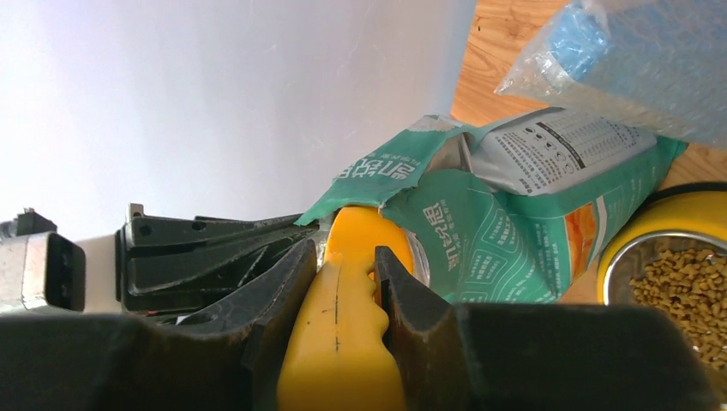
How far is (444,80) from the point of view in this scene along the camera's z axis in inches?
26.70

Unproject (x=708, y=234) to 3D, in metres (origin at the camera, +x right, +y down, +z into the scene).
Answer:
(0.267, 0.024, 0.279)

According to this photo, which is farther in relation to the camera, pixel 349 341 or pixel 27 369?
pixel 349 341

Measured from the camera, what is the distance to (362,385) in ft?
0.212

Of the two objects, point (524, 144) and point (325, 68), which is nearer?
point (524, 144)

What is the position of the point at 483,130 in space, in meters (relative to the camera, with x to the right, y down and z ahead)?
(0.100, -0.059, 0.295)

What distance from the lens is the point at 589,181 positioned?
27.7 centimetres

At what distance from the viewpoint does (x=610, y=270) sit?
358mm

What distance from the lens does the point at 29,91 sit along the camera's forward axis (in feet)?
1.650

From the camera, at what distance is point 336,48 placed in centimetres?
60.1

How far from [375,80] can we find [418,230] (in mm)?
503

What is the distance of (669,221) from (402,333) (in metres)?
0.348

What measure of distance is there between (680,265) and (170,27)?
2.155 ft

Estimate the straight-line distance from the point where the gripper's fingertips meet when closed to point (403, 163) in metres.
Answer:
0.088

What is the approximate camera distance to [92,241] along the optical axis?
9.50 inches

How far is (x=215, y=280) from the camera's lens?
0.259m

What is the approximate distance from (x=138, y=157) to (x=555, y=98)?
60.8cm

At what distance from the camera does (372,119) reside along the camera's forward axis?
685mm

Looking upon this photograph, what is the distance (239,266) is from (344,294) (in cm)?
18.6

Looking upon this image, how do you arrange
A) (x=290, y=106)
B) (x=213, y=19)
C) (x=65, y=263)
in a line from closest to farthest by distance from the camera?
(x=65, y=263)
(x=213, y=19)
(x=290, y=106)

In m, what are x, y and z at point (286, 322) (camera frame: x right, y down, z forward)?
(-0.016, 0.027, 0.082)

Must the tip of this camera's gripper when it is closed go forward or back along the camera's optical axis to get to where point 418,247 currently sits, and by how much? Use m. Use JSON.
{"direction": "forward", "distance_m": 0.049}

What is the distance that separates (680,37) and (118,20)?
1.964 feet

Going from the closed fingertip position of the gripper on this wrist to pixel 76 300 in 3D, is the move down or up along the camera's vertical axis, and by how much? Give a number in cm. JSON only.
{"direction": "down", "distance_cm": 3.9}

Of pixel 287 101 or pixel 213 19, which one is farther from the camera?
pixel 287 101

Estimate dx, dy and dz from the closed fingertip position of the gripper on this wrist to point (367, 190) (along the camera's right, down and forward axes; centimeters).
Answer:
(1.0, -2.5, 5.3)

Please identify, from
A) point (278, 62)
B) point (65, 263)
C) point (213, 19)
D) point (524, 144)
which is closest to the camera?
point (65, 263)
